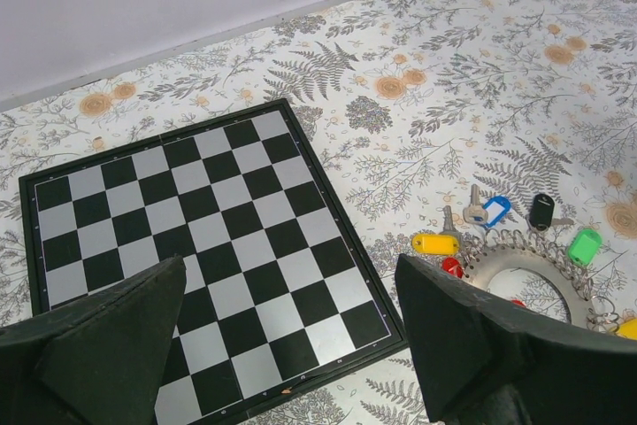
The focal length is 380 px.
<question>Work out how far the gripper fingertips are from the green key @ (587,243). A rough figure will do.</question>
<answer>41 cm</answer>
